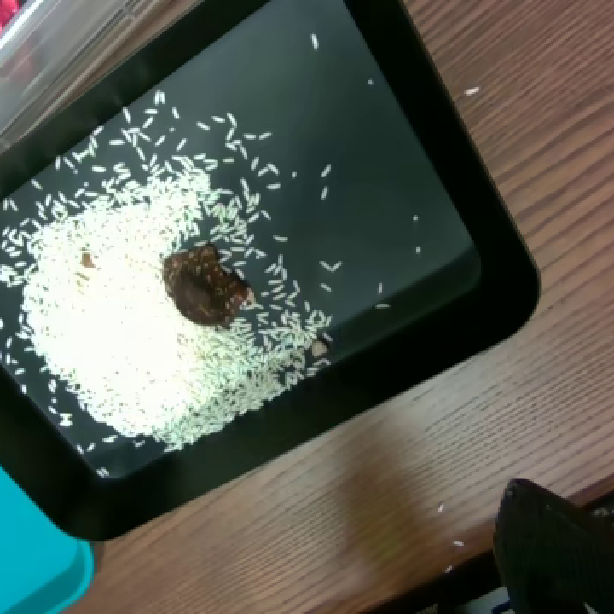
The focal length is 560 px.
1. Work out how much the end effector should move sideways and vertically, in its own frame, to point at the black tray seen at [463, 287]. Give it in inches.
right: 4.6 in; down: 1.4 in
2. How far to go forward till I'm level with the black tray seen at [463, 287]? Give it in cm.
18.5 cm
